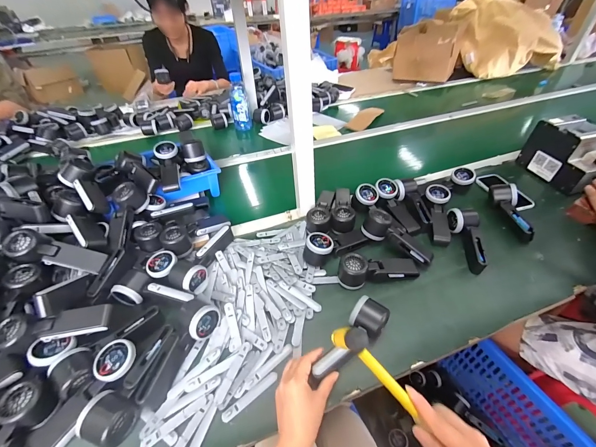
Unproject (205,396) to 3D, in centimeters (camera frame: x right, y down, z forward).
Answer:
(-14.2, 26.6, 43.2)

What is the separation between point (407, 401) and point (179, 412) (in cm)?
33.0

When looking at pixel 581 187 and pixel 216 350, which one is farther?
pixel 581 187

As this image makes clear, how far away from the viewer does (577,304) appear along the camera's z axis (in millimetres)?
959

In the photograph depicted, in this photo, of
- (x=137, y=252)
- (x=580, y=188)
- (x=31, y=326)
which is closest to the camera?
(x=31, y=326)

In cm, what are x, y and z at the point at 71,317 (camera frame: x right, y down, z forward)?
(-37.6, 15.6, 47.1)

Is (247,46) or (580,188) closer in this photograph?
(580,188)

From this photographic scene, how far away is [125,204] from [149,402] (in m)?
0.398

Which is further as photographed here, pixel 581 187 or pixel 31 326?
pixel 581 187

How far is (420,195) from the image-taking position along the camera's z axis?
28.40 inches

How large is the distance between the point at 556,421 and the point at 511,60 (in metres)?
1.625

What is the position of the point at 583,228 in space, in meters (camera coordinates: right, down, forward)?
(0.697, 0.012, 0.652)

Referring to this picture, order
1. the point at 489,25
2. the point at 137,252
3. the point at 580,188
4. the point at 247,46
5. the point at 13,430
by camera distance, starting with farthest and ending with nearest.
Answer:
the point at 489,25, the point at 247,46, the point at 580,188, the point at 137,252, the point at 13,430

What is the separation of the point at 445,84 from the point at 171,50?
1.504 metres

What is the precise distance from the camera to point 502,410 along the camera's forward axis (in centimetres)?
85.3

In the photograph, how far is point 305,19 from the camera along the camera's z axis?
43.0 centimetres

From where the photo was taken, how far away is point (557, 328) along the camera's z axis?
681 mm

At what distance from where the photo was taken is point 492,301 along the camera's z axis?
0.523 meters

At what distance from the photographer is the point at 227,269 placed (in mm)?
588

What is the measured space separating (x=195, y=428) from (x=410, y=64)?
5.594 feet

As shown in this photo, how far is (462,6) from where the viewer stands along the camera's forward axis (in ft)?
4.759

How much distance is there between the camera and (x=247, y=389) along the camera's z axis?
1.438ft

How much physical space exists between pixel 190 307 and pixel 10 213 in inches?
17.38
